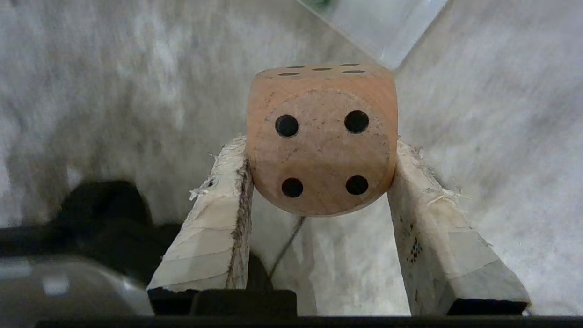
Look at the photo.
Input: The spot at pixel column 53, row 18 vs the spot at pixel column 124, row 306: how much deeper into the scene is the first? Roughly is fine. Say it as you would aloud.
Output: fourteen centimetres
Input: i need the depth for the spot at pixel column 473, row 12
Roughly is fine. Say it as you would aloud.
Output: forty-two centimetres
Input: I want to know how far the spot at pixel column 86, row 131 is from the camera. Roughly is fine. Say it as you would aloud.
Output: fifty centimetres
